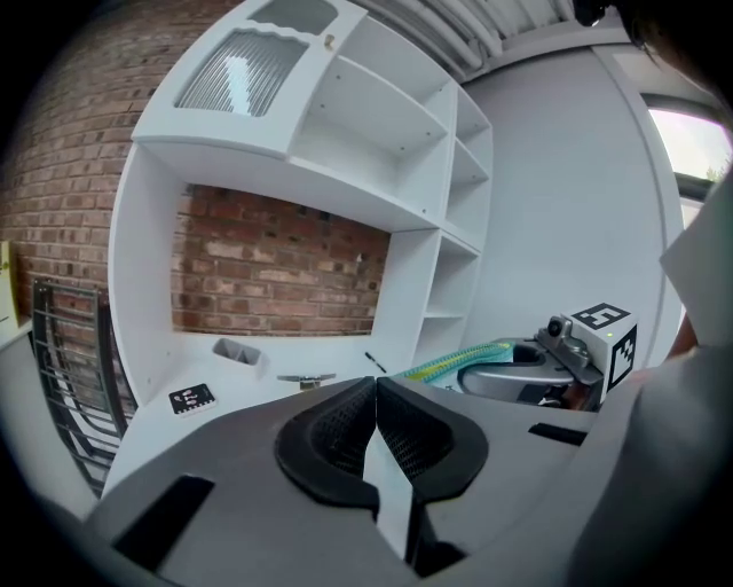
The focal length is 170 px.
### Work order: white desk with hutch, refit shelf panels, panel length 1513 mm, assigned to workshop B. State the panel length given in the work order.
1513 mm

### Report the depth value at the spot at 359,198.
The depth is 371 millimeters.

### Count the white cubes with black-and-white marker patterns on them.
There is one white cube with marker patterns.

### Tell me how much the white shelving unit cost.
I can't tell the shelving unit's price from the photo.

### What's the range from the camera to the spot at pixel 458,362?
129 millimeters, roughly.

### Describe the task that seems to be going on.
Grippers seem to be handling a teal and yellow item at a white desk.

